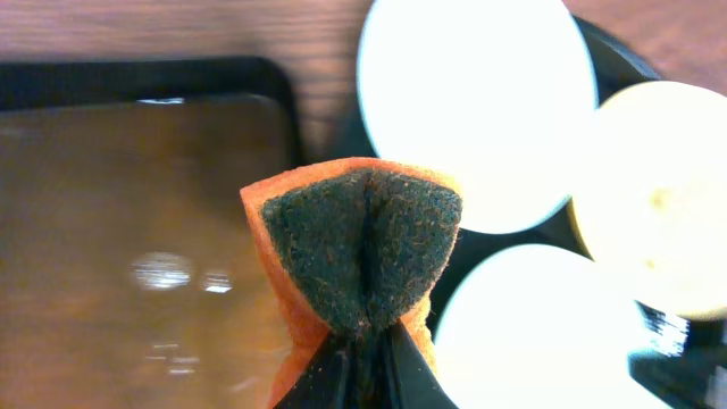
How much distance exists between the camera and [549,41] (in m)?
0.280

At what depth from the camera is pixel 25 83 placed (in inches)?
7.32

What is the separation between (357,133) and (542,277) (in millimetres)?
168

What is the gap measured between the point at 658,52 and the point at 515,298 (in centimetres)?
29.2

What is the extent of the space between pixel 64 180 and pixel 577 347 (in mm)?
347

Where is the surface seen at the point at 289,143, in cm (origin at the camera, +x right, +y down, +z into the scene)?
(-4.9, -4.0, 23.6)

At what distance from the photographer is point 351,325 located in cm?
7.9

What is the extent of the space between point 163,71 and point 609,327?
1.158 ft

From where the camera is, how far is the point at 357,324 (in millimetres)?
80

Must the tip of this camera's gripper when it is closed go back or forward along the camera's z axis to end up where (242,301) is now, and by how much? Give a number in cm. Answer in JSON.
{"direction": "forward", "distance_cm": 12.1}

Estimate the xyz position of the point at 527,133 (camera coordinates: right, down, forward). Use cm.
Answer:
(12.2, -5.5, 27.8)

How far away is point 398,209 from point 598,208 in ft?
0.875

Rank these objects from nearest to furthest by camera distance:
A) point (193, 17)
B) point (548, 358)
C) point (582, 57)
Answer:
point (193, 17), point (548, 358), point (582, 57)

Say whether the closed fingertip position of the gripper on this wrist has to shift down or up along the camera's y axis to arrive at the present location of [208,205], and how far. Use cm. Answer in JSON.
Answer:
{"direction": "up", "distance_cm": 3.4}

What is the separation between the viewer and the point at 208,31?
0.766 ft

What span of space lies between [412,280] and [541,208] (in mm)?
219

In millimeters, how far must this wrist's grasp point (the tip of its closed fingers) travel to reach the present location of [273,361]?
145

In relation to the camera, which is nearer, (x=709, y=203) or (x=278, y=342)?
(x=278, y=342)

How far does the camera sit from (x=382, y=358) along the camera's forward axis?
7.8cm

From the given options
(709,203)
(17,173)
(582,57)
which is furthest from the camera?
(709,203)

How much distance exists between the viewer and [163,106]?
21.7 cm

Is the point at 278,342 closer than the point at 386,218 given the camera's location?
No

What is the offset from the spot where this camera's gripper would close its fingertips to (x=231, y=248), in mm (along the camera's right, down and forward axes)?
(-79, -9, 123)

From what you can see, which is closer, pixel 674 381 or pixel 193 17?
pixel 193 17

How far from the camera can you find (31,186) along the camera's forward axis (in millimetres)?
193

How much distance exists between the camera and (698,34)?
0.372 m

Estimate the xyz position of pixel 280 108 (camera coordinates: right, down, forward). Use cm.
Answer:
(-5.6, -6.3, 23.8)
